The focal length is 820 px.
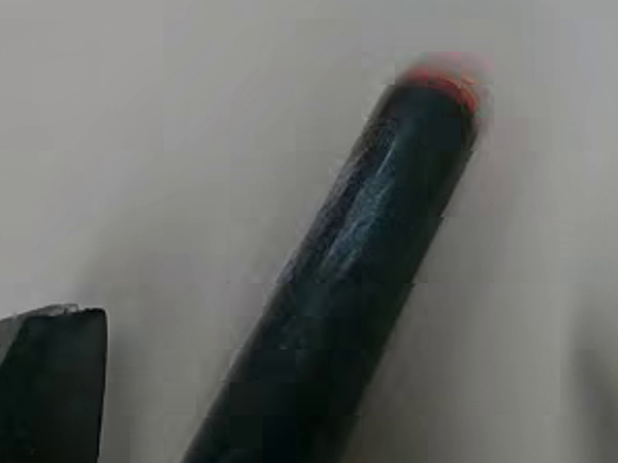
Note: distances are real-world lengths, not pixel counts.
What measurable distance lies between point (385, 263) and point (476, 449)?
0.027 meters

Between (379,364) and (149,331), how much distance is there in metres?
0.032

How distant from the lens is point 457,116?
0.394 feet

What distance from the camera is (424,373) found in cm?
11.4

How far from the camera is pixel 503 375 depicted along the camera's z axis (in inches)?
4.48

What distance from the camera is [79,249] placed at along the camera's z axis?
4.62 inches

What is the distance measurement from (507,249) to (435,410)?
2.8 cm

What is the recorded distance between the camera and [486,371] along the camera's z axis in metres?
0.114

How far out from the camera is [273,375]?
98 mm

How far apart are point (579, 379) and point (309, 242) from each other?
42 millimetres

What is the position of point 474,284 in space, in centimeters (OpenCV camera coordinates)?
(2.4, 0.8, 12.1)

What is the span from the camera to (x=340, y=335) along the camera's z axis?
0.332 ft

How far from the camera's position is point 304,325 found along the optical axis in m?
0.101

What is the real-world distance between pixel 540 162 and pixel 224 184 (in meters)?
0.050

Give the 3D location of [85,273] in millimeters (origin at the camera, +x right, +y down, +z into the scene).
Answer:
(-32, 6, 116)

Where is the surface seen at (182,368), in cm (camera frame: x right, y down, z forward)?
(-1.7, 1.9, 11.1)

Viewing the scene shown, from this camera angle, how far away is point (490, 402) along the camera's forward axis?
0.112 m

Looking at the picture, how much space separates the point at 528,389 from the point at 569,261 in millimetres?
22
